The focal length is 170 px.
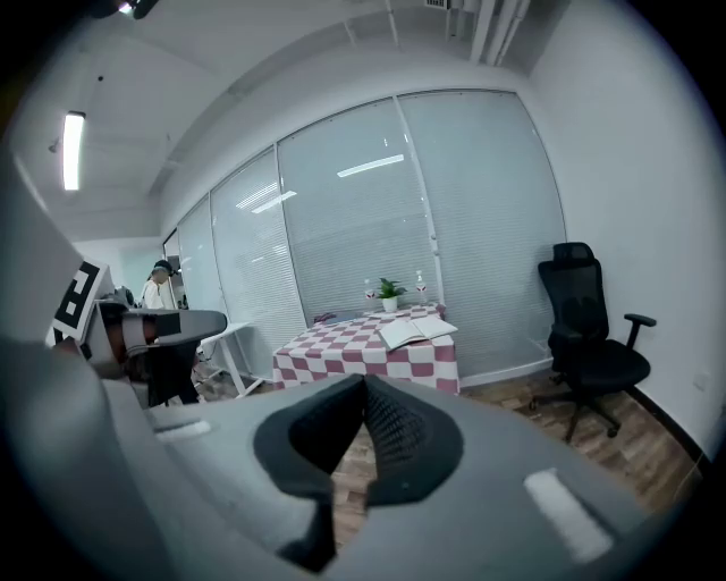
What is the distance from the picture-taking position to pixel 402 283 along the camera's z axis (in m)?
1.166

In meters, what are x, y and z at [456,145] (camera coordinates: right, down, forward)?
(0.652, -1.022, 0.890)

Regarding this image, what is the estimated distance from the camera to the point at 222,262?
1584 mm

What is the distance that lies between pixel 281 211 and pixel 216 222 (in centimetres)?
104.7

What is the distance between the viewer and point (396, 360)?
1.989 feet

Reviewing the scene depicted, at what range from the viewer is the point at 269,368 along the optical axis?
1678 millimetres

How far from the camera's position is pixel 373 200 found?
3.629 feet

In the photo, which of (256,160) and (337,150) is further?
(256,160)

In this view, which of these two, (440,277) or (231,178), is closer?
(440,277)

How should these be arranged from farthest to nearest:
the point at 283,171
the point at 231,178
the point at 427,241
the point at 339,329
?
the point at 231,178 > the point at 283,171 > the point at 427,241 > the point at 339,329

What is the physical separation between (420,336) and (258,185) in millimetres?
1819

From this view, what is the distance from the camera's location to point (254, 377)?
178.3cm

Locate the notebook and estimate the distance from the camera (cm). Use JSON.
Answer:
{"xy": [414, 330], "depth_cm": 68.4}

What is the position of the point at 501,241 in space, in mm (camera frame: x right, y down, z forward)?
(939, -343, 947)

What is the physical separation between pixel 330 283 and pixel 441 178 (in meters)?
1.094

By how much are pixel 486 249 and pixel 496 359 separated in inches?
33.65

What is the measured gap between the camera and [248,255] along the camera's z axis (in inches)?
57.49

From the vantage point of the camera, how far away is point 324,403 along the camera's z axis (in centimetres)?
6.9
